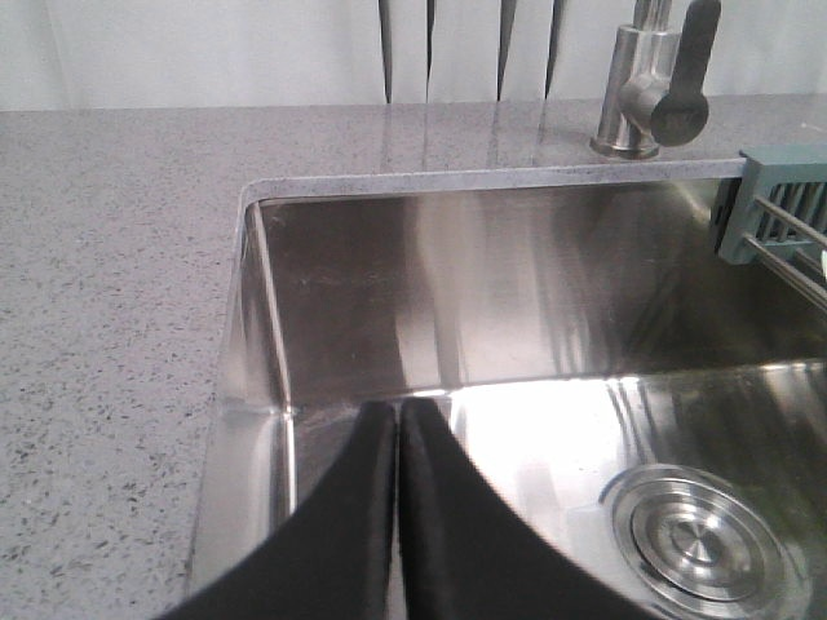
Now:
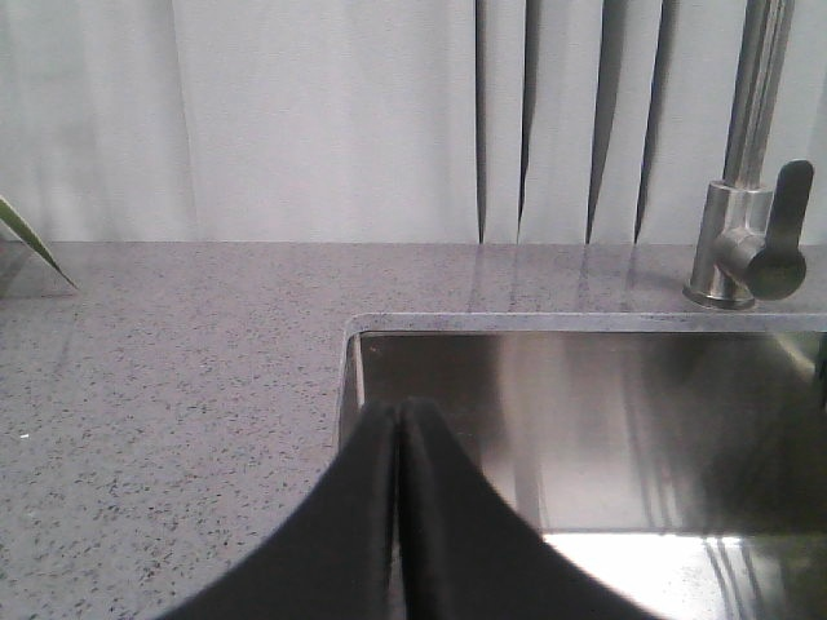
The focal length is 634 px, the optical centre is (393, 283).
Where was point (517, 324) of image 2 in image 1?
[425, 185]
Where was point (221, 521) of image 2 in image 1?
[103, 396]
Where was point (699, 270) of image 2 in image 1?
[606, 121]
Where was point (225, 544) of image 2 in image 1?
[108, 419]
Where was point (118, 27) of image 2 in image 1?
out of view
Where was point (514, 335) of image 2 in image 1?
[423, 196]
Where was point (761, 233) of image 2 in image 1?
[667, 77]
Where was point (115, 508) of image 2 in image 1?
out of view
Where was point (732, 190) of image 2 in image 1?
[640, 33]
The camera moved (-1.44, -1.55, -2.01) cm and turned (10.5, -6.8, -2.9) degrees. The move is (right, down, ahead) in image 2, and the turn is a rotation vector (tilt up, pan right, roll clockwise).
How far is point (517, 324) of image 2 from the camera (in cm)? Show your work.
In image 1: (425, 185)
Lens distortion: small
Corrected for the turn = (425, 185) rotated by (-10.5, 6.8, 2.9) degrees = (503, 305)
Disparity in y = 305 - 324 = -19 px
Pixels from centre = 305 - 283 = 22 px
Depth = (focal length · move down - pixels from centre · move ahead) / disparity = (634 · (-1.55) - 22 · (-2.01)) / (-19) = (-982.7 - (-44.22)) / (-19) = -938.48 / (-19) = 49.4 cm
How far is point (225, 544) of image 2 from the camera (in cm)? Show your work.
In image 1: (108, 419)
Lens distortion: small
Corrected for the turn = (108, 419) rotated by (-10.5, 6.8, 2.9) degrees = (172, 524)
Disparity in x = 172 - 225 = -53 px
Pixels from centre = 172 - 393 = -221 px
Depth = (focal length · move right - pixels from centre · move ahead) / disparity = (634 · (-1.44) - (-221) · (-2.01)) / (-53) = (-912.96 - 444.21) / (-53) = -1357.17 / (-53) = 25.6 cm
